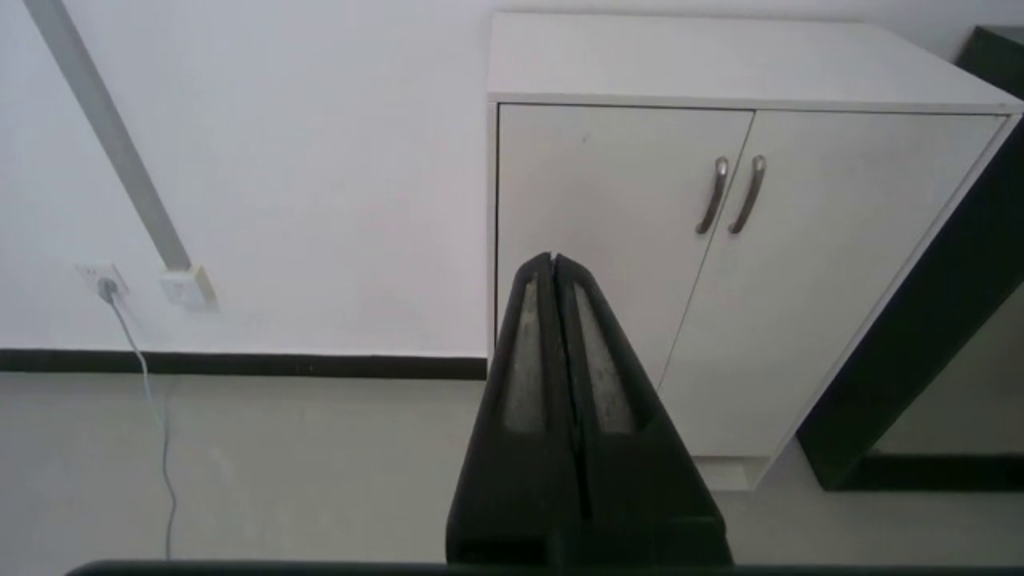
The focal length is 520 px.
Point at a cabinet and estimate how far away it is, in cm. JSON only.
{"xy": [623, 208], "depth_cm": 55.0}
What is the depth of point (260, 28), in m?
0.688
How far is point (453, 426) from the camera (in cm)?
108.8
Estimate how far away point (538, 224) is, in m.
0.556
